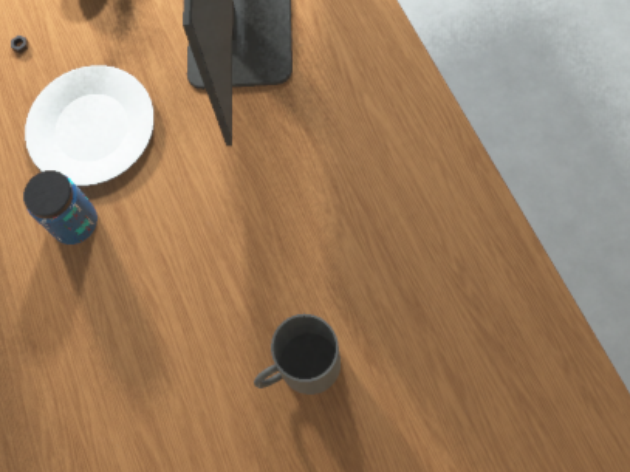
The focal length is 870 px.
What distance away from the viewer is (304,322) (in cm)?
117.6

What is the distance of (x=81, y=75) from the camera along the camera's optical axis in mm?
1376

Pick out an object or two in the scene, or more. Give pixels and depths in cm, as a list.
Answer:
- mug (304, 355): 123.3 cm
- jar (59, 206): 118.4 cm
- plate (90, 124): 136.0 cm

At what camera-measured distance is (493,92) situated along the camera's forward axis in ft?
7.002

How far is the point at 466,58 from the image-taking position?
2166mm

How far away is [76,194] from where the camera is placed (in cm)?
121.0

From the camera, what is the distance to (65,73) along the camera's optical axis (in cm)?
137.5

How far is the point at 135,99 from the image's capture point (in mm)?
1360

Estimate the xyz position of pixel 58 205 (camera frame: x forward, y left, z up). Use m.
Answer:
(1.185, 0.355, 0.042)

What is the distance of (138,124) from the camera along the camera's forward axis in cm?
134.7
